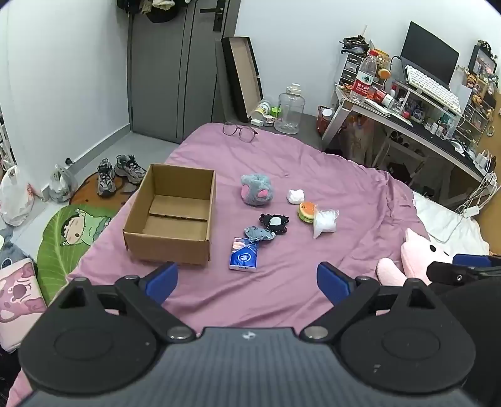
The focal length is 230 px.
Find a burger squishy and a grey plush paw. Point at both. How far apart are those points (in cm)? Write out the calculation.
Burger squishy: at (307, 211), depth ≈ 55.3 cm
Grey plush paw: at (256, 189), depth ≈ 55.8 cm
Gap in the image plane ≈ 13.4 cm
Depth gap = 55.8 − 55.3 = 0.5 cm
Total distance = √(gap in the image plane² + depth gap²) = √(13.4² + 0.5²) = 13.4 cm
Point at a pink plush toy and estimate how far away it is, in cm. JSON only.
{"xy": [416, 254], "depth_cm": 47.1}
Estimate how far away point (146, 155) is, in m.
1.475
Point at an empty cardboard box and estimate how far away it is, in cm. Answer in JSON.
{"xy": [170, 215], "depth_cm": 51.4}
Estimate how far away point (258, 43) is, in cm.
106.0
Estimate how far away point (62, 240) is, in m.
0.862
